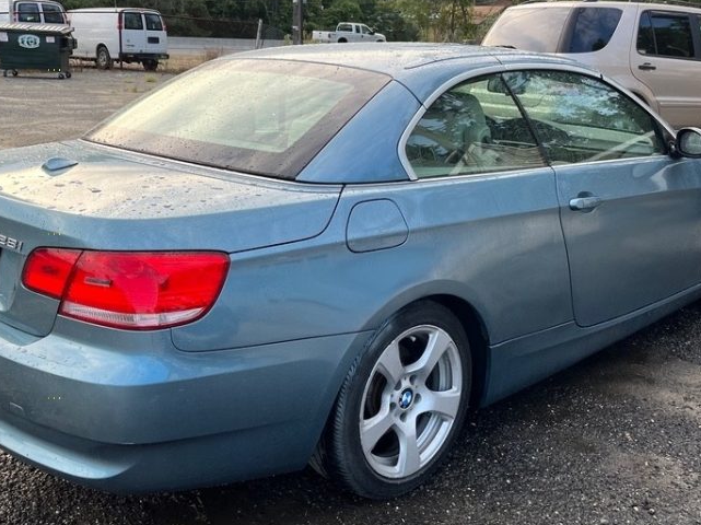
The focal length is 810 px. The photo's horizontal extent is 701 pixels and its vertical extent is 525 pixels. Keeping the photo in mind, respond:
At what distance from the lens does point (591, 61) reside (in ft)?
27.9

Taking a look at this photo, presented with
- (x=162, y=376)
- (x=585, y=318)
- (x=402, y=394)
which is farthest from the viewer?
(x=585, y=318)

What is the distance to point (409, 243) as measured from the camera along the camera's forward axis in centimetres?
258

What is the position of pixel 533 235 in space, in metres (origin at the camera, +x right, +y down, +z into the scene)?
(0.68, -0.10, 3.03)

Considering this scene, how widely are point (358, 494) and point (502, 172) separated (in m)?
1.29

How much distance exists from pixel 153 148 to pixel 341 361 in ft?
3.72

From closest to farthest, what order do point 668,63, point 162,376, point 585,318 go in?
point 162,376 < point 585,318 < point 668,63

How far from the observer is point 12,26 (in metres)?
22.1

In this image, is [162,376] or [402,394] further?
[402,394]

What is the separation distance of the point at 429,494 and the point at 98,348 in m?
1.29

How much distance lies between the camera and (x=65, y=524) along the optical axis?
261cm

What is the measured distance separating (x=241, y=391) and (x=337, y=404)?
36cm

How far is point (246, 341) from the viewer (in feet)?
7.33

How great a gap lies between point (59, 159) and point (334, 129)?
95 centimetres

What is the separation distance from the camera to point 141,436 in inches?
84.4

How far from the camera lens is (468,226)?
2785 mm

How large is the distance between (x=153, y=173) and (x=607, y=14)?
7257 mm

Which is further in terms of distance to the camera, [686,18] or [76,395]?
[686,18]

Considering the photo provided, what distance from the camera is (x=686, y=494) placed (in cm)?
285

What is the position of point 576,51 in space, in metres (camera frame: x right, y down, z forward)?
(2.38, -2.21, 8.47)

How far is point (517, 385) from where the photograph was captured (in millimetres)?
3181

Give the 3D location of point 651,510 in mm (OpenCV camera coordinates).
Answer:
(1014, 835, 2751)

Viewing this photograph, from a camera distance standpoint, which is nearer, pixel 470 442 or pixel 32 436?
pixel 32 436
